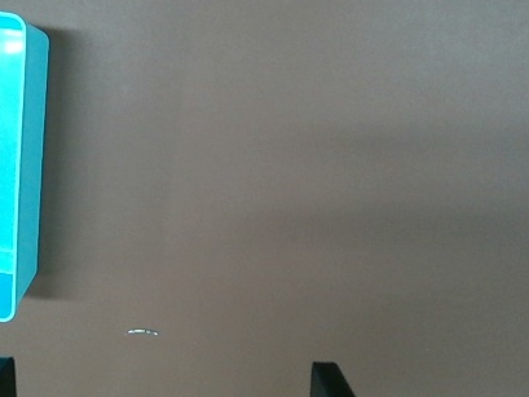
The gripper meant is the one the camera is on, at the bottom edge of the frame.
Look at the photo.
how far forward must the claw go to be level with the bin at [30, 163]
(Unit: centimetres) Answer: 39.4 cm
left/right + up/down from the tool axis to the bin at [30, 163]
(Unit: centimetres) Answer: left: 17.2 cm, then up: 6.9 cm
